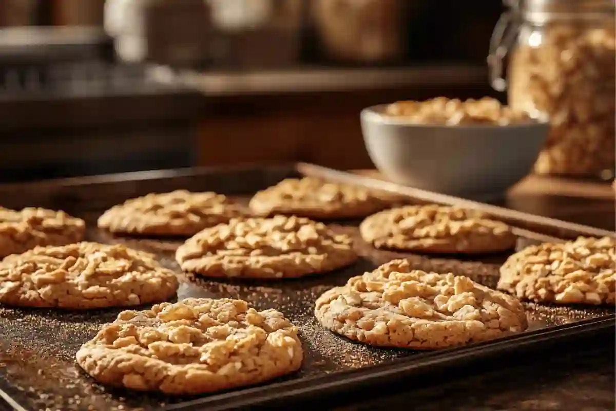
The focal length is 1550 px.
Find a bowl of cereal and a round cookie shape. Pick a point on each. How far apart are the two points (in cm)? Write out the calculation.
Bowl of cereal: at (453, 145), depth: about 91.9 cm
Round cookie shape: at (193, 348), depth: about 64.3 cm
Offset across the image: about 16.4 cm
Depth offset = 91.9 - 64.3 = 27.6 cm
Distance = sqrt(offset across the image^2 + depth offset^2) = sqrt(16.4^2 + 27.6^2) = 32.1 cm
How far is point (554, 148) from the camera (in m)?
0.986
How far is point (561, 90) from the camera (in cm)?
96.3
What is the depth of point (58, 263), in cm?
76.3
